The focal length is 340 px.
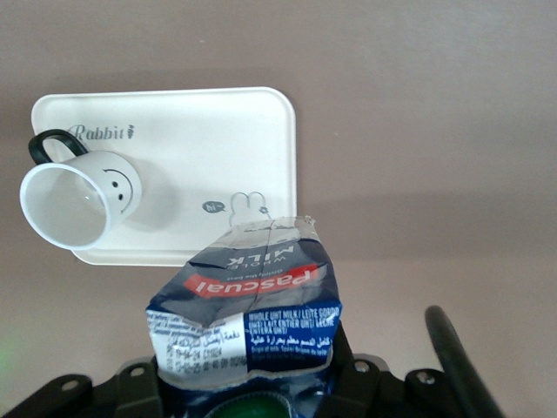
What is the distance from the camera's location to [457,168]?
1.258 ft

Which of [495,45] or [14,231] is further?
[14,231]

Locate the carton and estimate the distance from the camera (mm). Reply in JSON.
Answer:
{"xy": [248, 318], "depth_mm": 108}

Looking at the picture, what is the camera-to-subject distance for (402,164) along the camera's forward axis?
15.21 inches

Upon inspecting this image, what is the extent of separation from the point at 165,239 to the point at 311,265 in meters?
0.336

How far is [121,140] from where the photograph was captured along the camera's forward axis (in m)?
0.395

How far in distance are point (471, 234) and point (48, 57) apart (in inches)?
20.99

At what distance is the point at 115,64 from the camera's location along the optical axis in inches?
14.47

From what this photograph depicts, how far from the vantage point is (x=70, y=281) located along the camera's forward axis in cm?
48.1

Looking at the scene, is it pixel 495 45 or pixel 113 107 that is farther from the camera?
pixel 113 107

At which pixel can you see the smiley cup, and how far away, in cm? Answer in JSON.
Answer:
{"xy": [83, 200], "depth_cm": 40.1}

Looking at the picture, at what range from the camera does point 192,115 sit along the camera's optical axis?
0.378 meters

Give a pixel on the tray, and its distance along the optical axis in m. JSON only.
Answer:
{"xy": [210, 131], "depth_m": 0.383}

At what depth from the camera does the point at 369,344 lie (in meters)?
0.487

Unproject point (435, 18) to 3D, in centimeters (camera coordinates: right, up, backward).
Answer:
(15.4, 19.0, -33.1)

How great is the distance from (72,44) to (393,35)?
342 mm

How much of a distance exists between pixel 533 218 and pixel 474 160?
0.349 ft

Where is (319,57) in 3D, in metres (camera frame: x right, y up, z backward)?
(0.041, 0.160, -0.351)

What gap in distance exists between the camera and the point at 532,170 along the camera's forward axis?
37.8cm

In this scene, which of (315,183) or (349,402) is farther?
(315,183)
